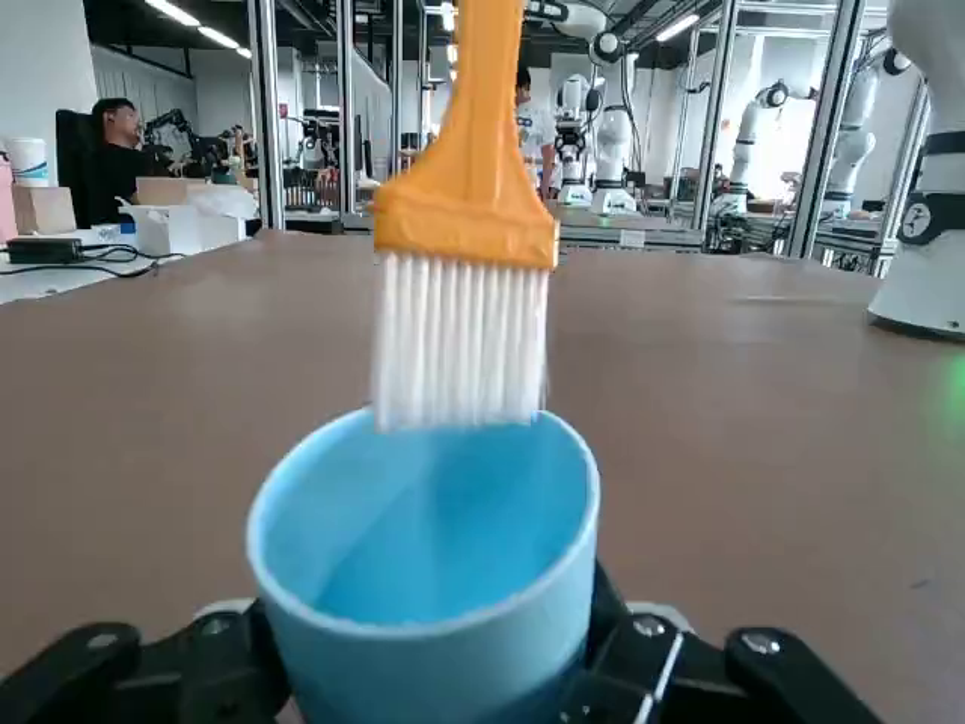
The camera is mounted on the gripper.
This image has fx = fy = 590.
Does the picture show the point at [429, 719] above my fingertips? No.
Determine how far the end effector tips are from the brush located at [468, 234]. Around 88mm, I'd say.
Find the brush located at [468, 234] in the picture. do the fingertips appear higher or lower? The fingertips are lower in the picture.
